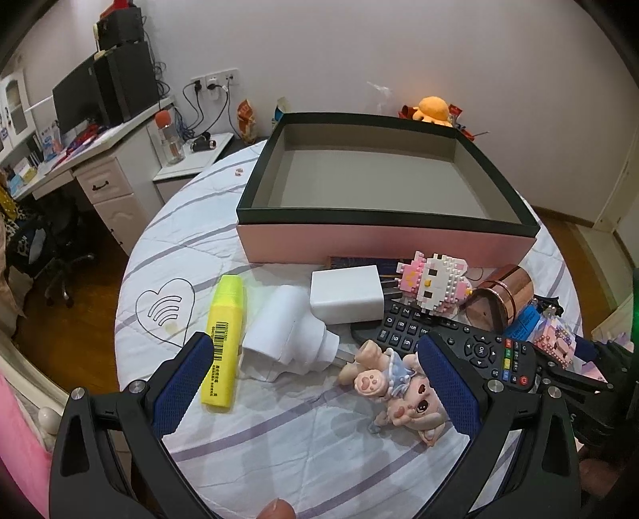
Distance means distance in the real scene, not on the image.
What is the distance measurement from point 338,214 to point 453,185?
22.3 centimetres

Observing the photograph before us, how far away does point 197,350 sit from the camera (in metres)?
0.09

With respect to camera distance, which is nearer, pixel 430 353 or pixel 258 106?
pixel 430 353

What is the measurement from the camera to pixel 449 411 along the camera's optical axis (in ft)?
0.23

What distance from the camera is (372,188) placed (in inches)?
10.87

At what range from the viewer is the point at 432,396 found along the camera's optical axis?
0.11m

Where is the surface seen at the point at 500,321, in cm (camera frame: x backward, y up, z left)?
(-14.6, -4.6, -14.4)

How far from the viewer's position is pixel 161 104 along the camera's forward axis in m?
0.82

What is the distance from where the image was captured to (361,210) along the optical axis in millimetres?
169

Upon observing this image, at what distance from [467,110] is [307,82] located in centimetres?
82.9

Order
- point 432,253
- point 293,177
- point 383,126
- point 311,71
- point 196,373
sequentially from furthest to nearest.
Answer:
1. point 311,71
2. point 383,126
3. point 293,177
4. point 432,253
5. point 196,373

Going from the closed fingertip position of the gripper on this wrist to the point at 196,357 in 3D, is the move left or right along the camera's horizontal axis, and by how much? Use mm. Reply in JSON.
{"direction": "left", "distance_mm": 49}

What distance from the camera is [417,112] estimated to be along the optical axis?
872 millimetres

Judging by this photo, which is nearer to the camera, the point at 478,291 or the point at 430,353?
the point at 430,353

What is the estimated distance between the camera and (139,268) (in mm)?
210

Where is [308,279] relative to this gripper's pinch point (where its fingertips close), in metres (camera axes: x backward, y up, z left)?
(-0.071, 0.021, 0.004)

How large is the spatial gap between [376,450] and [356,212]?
0.16 m

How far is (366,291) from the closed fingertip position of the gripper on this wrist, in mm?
49

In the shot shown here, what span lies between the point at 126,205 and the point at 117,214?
0.312 feet

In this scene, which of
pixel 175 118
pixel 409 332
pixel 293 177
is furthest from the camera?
pixel 175 118

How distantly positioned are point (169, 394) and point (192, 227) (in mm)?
216

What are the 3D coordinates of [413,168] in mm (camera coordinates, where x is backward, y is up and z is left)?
(-309, 132, -140)

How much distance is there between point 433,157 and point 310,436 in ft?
1.29

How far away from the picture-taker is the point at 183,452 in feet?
0.37

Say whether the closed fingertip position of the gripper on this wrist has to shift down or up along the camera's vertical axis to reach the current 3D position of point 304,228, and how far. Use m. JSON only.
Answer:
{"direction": "up", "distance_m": 0.060}

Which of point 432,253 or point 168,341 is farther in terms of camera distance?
point 432,253

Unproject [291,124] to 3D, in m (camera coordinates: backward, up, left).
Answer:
(-0.322, 0.204, 0.032)
